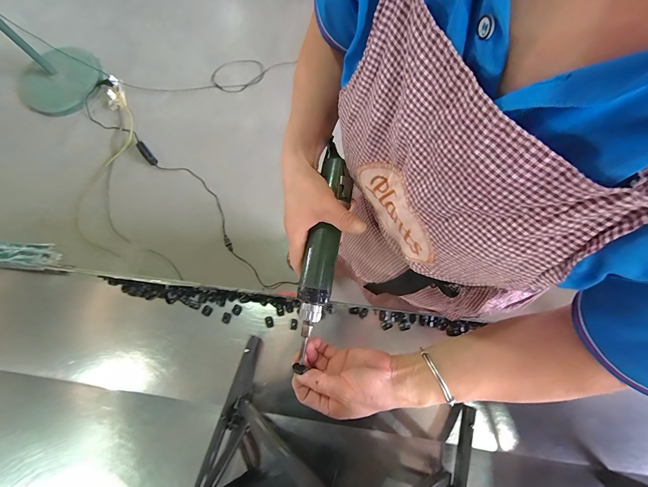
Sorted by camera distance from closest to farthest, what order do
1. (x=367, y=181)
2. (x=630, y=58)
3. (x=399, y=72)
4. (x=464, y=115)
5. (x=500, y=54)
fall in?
(x=630, y=58), (x=500, y=54), (x=464, y=115), (x=399, y=72), (x=367, y=181)

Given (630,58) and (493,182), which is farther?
(493,182)

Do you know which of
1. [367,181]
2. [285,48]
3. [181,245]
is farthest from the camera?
[285,48]

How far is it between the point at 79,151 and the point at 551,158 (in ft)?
6.080

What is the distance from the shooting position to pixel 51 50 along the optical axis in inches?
65.68

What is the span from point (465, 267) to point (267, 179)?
1.304m

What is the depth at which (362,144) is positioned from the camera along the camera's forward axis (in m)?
0.281

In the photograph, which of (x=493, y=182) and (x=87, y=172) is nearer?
(x=493, y=182)

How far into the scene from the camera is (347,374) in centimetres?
33.3

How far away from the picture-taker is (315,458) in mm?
479

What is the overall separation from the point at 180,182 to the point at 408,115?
4.671 ft

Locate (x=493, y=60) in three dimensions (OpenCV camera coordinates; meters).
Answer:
(0.094, -0.101, 0.168)

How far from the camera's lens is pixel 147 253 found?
51.56 inches

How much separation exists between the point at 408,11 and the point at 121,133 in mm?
1735

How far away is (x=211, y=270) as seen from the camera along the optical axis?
1304mm

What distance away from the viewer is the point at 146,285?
22.42 inches

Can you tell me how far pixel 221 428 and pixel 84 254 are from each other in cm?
120.0

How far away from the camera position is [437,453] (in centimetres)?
52.1

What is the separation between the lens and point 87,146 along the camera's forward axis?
1.454 meters

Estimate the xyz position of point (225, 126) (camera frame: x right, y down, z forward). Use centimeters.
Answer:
(-49.0, -57.8, 149.7)

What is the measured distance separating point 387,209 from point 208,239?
1.203m

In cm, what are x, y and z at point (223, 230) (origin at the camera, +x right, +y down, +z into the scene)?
(-45.9, -6.1, 137.5)
